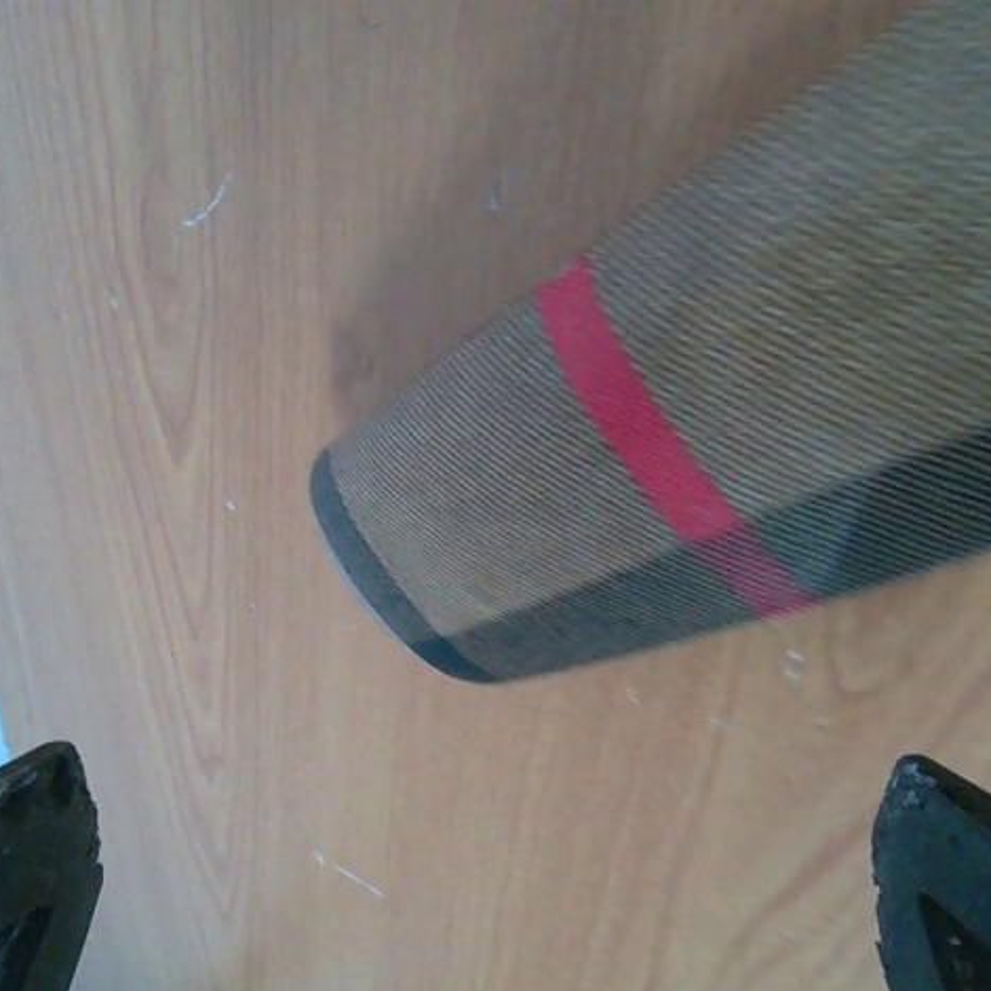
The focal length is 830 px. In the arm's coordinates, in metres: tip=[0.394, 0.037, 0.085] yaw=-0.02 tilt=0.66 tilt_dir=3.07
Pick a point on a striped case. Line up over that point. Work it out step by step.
Striped case: pixel (772, 401)
Spot straight below the gripper: (659, 617)
Offset right in the image ≈ 0.014 m
Offset up in the image ≈ 0.039 m
Image right, in the arm's axes = (cos(yaw), sin(yaw)) = (cos(-0.02), sin(-0.02)) = (1.000, -0.020)
Image up, in the arm's axes = (-sin(yaw), cos(yaw)) = (0.020, 1.000)
Move = offset right × image right + offset up × image up = 0.014 × (1.000, -0.020) + 0.039 × (0.020, 1.000) = (0.015, 0.039) m
New position = tip + move = (0.394, 0.037) + (0.015, 0.039) = (0.409, 0.076) m
Distance to move = √(0.015² + 0.039²) = 0.042 m
Lined up before the move (within 0.02 m)? 0.042 ≥ 0.02, so no
